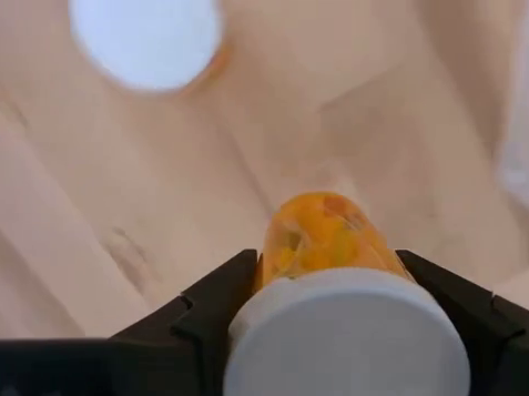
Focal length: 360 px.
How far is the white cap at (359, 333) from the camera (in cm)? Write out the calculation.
Physical span ~ 4.2 cm
Edges: (230, 333), (456, 333)
Span in the image = 456 - 230 = 226 px
Depth = focal length * physical span / span in the image = 360 * 4.2 / 226 = 6.7 cm
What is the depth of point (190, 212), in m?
0.201
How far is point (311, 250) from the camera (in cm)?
8.4
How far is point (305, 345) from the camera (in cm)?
6.9
